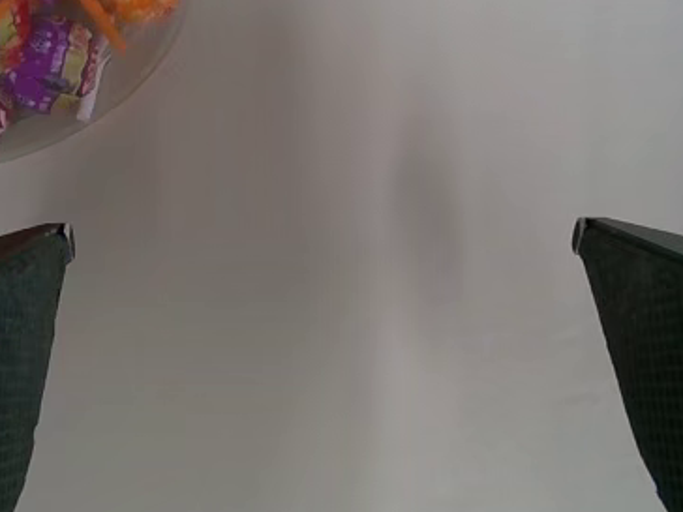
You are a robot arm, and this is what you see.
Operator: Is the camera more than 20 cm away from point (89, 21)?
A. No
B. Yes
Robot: A
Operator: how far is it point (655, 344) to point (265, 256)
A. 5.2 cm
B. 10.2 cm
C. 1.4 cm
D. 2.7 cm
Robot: B
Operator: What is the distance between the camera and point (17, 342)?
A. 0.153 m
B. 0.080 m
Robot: B
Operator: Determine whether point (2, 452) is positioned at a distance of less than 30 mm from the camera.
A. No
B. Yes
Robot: A
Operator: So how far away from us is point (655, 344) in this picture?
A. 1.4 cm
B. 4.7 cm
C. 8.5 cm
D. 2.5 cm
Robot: C
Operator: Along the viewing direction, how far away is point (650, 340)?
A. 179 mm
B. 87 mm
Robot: B
